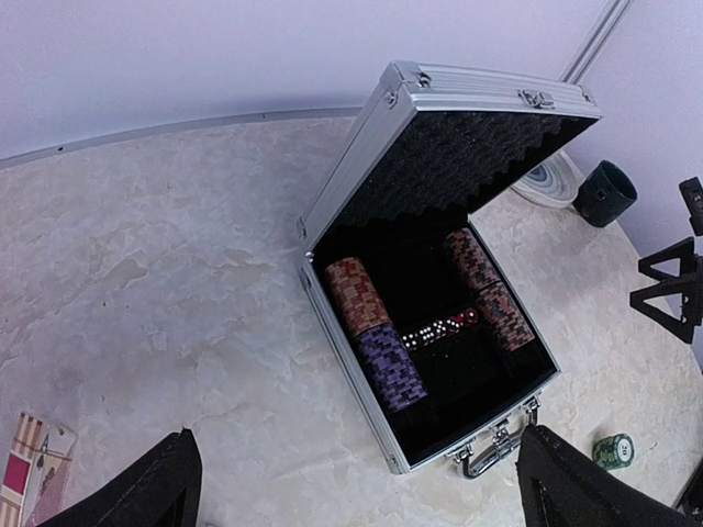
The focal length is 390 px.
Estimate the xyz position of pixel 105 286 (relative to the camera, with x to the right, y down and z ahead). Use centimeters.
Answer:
(-22.9, 2.0, 31.0)

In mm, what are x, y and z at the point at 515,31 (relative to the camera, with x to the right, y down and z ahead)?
(277, -397, 537)

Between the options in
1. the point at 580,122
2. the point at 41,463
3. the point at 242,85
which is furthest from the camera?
the point at 242,85

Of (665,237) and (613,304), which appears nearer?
(613,304)

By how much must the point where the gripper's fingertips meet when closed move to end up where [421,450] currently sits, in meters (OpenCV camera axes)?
(0.053, 0.097, 0.186)

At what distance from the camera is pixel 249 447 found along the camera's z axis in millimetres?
278

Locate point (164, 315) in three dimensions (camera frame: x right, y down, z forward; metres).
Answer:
(-0.167, 0.045, 0.315)

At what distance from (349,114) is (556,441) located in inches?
21.55

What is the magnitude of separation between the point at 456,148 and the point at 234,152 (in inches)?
10.98

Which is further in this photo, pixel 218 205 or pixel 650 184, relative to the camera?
pixel 650 184

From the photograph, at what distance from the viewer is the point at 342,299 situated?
333 mm

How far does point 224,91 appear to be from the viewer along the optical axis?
0.46 meters

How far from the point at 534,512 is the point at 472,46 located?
0.64 metres

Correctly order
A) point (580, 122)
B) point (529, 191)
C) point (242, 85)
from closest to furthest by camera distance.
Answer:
point (580, 122) < point (242, 85) < point (529, 191)

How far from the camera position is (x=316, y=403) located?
12.30 inches

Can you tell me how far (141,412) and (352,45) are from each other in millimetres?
496

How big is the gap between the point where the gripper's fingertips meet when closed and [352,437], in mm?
230

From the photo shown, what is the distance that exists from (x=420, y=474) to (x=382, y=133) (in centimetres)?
27.4

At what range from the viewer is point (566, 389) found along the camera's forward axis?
385 millimetres

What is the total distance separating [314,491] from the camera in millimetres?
272

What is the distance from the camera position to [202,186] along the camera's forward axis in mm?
400

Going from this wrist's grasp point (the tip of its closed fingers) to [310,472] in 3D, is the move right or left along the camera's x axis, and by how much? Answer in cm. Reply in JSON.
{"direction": "left", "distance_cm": 3.5}

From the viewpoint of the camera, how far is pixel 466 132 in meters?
0.25

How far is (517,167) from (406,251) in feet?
0.47

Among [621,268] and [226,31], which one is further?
[621,268]

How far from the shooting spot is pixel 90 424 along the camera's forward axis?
0.806 ft

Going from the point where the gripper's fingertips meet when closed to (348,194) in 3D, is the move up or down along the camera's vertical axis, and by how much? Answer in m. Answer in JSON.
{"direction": "up", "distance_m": 0.095}
